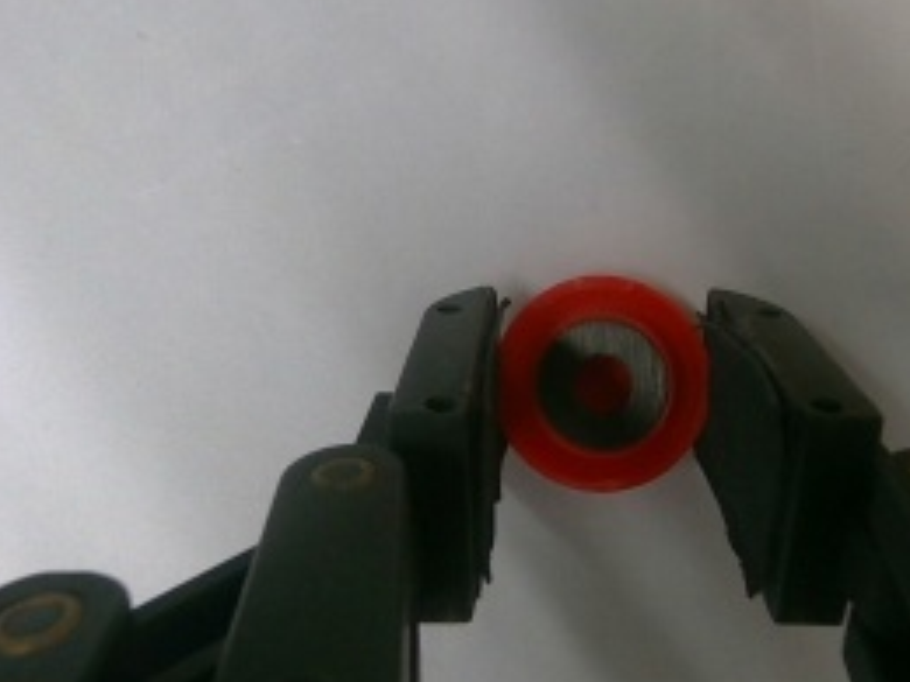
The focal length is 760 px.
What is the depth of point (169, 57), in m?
0.110
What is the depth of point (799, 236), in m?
0.110
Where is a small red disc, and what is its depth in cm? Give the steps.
Location: (600, 344)
Endpoints: (603, 278), (603, 491)
Span in the image = 491 - 278 = 213 px
Physical span ≈ 2.5 cm
Depth = focal length × physical span / span in the image = 760 × 2.5 / 213 = 8.9 cm
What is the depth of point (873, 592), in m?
0.071
